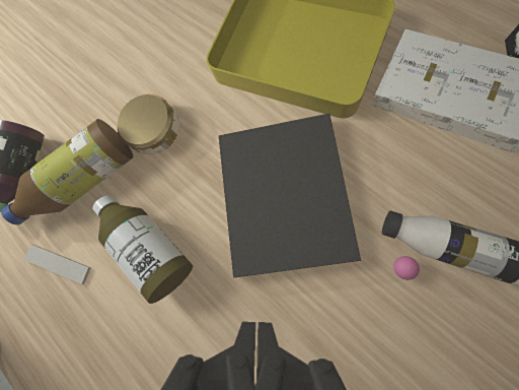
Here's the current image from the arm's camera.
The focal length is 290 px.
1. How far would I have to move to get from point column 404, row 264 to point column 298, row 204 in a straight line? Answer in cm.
13.7 centimeters
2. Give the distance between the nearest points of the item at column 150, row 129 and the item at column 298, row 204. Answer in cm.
7.1 centimeters
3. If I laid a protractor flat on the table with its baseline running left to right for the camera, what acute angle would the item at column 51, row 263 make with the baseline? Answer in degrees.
18 degrees
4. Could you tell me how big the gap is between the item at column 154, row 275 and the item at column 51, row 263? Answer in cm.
5.7 centimeters
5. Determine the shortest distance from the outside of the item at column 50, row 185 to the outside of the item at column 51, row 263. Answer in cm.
3.4 centimeters
